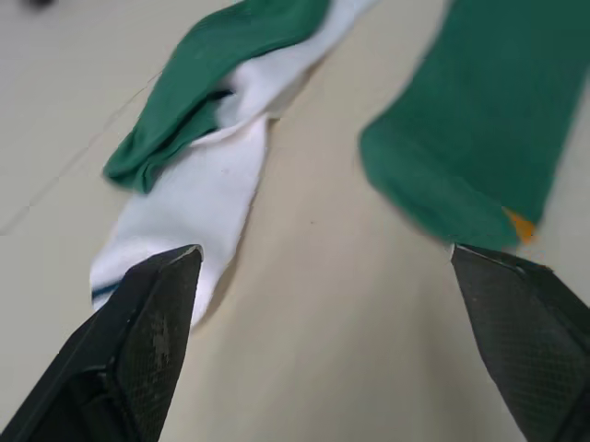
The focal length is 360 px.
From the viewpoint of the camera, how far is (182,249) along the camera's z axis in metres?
0.09

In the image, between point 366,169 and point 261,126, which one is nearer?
point 366,169

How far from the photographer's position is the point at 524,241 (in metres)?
0.13

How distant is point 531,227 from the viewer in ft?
0.44

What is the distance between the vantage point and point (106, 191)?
22.7cm

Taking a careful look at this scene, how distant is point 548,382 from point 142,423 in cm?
7.2

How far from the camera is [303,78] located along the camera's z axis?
0.726ft

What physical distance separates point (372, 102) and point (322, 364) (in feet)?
0.44

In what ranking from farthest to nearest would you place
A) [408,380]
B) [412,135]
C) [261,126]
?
1. [261,126]
2. [412,135]
3. [408,380]

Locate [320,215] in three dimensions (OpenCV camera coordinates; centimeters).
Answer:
(1.2, -0.2, 17.1)

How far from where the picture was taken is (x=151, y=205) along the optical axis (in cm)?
19.4

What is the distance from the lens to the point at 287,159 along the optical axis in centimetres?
19.4

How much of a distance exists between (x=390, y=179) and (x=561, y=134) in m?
0.07

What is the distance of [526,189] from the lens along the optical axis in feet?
0.47

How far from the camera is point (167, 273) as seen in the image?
0.249 ft

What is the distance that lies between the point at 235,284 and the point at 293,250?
3.1 centimetres

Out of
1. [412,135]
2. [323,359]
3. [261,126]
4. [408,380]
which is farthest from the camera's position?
[261,126]

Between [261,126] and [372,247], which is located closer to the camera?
[372,247]

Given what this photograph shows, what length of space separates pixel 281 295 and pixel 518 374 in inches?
3.88

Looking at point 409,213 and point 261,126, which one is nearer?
point 409,213

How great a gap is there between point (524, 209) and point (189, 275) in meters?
0.13

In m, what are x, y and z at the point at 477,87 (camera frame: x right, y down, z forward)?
(0.086, -0.063, 0.170)

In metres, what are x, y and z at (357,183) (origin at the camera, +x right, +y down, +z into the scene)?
(0.030, -0.017, 0.172)
